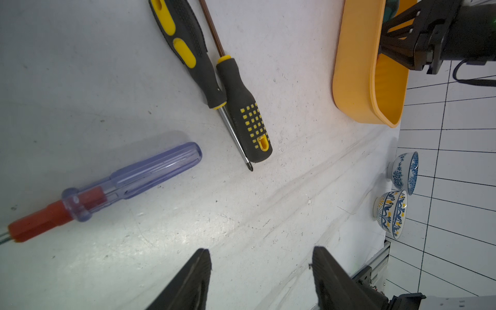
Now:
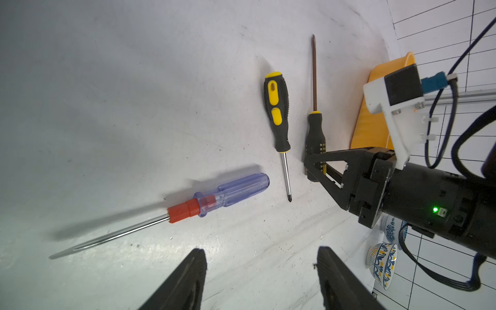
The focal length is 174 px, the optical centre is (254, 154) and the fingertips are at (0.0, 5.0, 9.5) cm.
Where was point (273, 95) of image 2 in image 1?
[164, 17]
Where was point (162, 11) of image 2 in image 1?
out of view
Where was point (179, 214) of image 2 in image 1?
[32, 228]
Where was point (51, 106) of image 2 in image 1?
out of view
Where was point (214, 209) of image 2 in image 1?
[105, 207]
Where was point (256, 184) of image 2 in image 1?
[174, 161]
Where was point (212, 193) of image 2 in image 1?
[97, 184]
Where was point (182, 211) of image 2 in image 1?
[38, 222]
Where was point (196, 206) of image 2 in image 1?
[63, 211]
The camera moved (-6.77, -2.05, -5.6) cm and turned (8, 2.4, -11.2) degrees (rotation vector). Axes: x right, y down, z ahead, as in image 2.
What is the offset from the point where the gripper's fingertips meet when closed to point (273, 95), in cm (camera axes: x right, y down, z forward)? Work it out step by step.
In image 1: (164, 17)
Lens distortion: small
With the camera's turn undone = (164, 17) rotated by (-8, -2.4, 11.2) degrees = (188, 37)
Disparity in x = 188 - 273 = -85 px
Pixels from centre = 188 - 254 = -66 px
Depth = (focal length * move right - pixels from centre * move ahead) / disparity = (174 * (-6.77) - (-66) * (-5.6)) / (-85) = (-1177.98 - 369.6) / (-85) = -1547.58 / (-85) = 18.2 cm
Right of the camera: about 2.0 cm
Down from the camera: about -5.8 cm
Offset = (right, down, depth) - fingertips = (2.0, -5.8, 18.2) - (0.0, 5.0, 9.5) = (2.0, -10.8, 8.7) cm
If I closed now, would that point be between the fingertips? no
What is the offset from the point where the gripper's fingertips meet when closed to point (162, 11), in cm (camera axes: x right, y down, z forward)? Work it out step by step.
In image 1: out of view, so can't triangulate
Depth by eye: about 12.7 cm
Right of the camera: about -6.7 cm
Down from the camera: about -9.8 cm
Offset = (right, down, depth) - fingertips = (-6.7, -9.8, 12.7) - (0.0, 5.0, 9.5) = (-6.7, -14.8, 3.2) cm
If I closed now, would that point be between the fingertips? no
